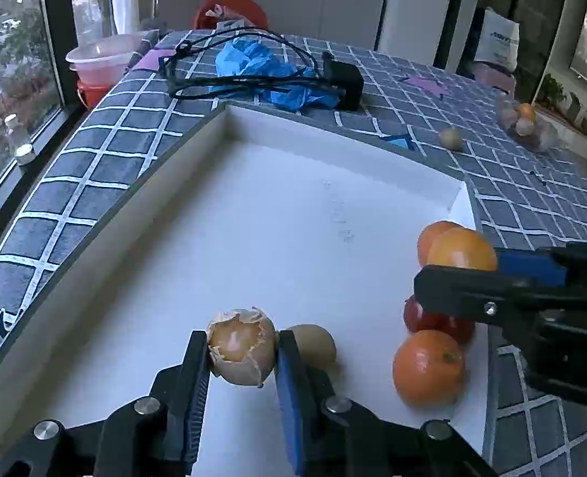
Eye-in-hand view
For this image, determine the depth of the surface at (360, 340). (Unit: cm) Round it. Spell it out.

seventeen centimetres

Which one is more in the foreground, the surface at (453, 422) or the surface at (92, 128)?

the surface at (453, 422)

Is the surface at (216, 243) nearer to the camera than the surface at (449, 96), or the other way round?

the surface at (216, 243)

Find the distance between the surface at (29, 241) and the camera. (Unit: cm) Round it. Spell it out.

sixteen centimetres

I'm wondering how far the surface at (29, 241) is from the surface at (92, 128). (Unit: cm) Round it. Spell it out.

fourteen centimetres

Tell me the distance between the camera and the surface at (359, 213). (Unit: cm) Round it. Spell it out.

twenty-three centimetres

